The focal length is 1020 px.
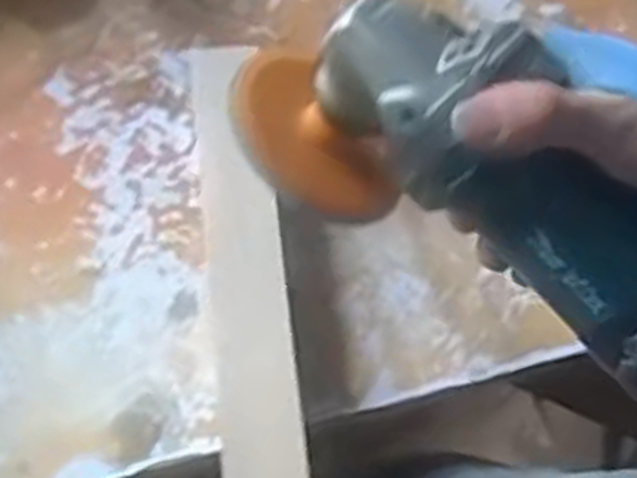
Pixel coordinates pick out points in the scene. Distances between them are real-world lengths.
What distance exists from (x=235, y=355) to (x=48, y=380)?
0.381 feet

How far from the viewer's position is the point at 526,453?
1.29 metres

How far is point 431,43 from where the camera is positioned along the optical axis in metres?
0.43

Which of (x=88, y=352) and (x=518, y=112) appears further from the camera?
(x=88, y=352)

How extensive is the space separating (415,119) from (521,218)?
61 mm

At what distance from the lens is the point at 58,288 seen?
58.4 cm

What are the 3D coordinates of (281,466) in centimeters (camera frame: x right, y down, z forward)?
(-1.7, 10.7, 47.6)

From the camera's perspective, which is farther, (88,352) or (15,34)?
(15,34)

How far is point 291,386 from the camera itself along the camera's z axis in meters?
0.49

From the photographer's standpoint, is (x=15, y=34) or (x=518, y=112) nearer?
(x=518, y=112)

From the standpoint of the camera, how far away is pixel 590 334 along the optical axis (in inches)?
17.22

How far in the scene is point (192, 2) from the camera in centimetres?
70.2

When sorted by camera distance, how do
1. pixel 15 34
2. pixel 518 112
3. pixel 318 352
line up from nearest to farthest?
pixel 518 112, pixel 318 352, pixel 15 34

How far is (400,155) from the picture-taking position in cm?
42.2

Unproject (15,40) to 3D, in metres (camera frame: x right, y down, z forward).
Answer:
(-0.200, -0.130, 0.686)

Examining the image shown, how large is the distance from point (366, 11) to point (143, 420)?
249mm

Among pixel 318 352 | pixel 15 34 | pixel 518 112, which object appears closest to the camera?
pixel 518 112

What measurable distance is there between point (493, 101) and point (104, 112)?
1.089 feet

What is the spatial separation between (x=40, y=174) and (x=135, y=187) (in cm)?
5.9

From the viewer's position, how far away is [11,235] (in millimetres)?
602

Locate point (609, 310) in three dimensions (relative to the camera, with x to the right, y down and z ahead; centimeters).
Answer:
(12.0, 3.0, 42.2)

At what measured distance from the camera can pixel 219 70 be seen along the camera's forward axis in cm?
60.9

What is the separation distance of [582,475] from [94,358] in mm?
271
